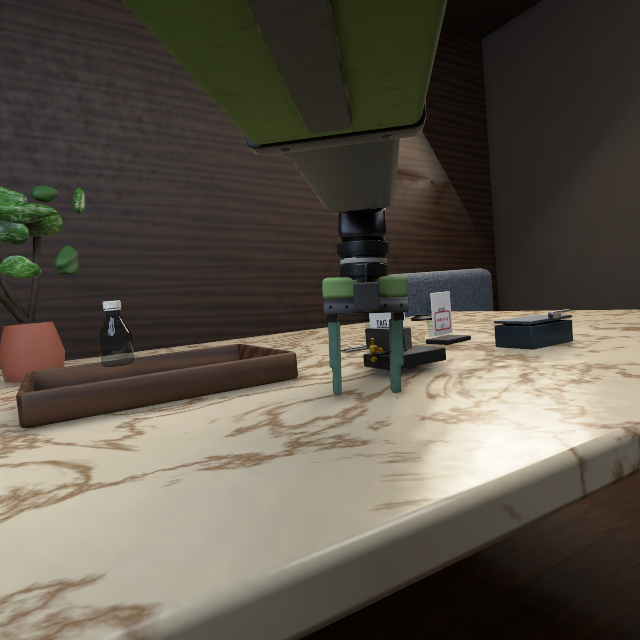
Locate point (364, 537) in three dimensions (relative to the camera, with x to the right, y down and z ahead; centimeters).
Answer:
(2.6, 12.7, 27.4)

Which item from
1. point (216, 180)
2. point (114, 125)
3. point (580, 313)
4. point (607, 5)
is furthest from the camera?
point (607, 5)

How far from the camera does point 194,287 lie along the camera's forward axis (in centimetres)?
216.6

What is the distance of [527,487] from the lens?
0.34 metres

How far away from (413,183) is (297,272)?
0.96m

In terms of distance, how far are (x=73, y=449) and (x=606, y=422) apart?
0.53 m

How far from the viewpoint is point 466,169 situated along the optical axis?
3.02 meters

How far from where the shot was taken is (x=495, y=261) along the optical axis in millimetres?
3162

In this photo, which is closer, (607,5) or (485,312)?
(485,312)

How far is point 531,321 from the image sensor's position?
892 mm

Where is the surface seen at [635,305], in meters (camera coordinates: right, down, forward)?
(1.637, -0.075, 2.434)

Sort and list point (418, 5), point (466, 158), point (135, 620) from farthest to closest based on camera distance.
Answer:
point (466, 158), point (135, 620), point (418, 5)

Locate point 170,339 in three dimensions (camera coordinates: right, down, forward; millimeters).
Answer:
(-674, 88, 2114)

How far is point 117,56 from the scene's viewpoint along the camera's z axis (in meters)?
2.00

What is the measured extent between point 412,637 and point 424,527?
1.13m

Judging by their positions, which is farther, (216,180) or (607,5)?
(607,5)

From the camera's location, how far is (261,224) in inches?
91.60

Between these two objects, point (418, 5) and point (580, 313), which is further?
point (580, 313)

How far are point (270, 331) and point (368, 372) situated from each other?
158.6cm

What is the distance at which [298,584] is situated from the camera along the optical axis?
249mm

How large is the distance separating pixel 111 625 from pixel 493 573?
4.864ft

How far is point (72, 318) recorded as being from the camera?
6.302 ft

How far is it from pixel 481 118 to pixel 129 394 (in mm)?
3117
